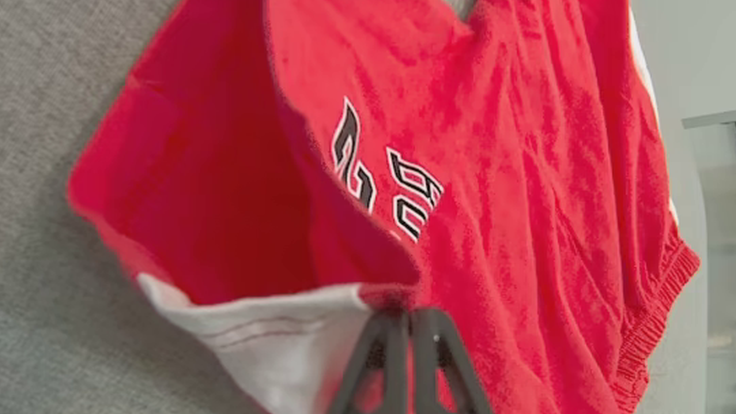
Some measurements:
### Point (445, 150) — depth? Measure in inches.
8.4 in

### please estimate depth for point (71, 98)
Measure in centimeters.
13.7 cm

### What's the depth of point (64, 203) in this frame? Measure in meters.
0.137 m

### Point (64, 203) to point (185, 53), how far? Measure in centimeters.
4.1 cm

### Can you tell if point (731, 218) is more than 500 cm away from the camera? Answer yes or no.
no

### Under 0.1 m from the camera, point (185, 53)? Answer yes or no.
no

